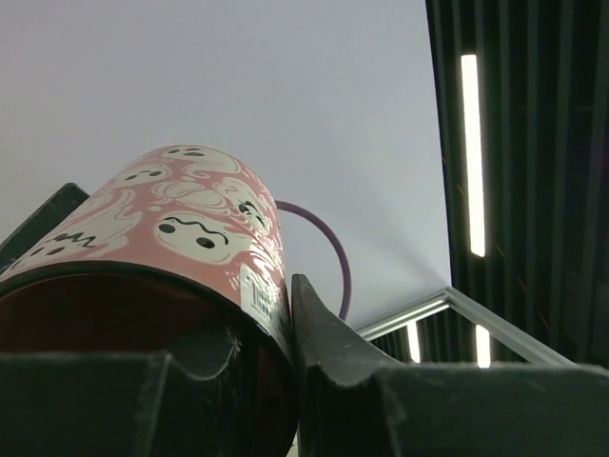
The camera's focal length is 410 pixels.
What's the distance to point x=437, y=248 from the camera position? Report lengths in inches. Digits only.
38.2
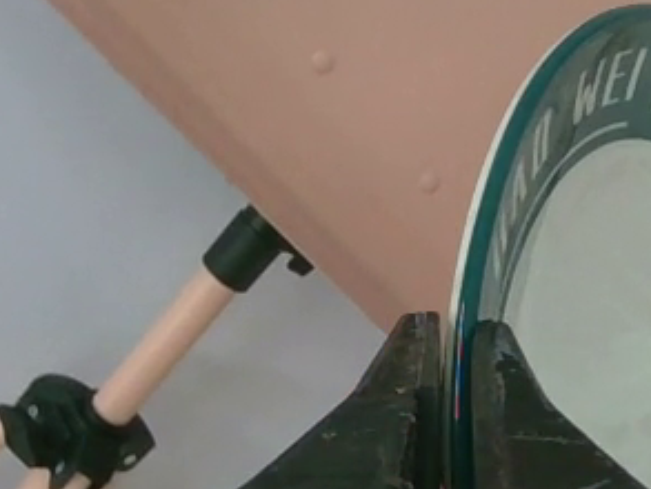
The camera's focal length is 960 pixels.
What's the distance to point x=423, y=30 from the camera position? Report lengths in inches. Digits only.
13.7
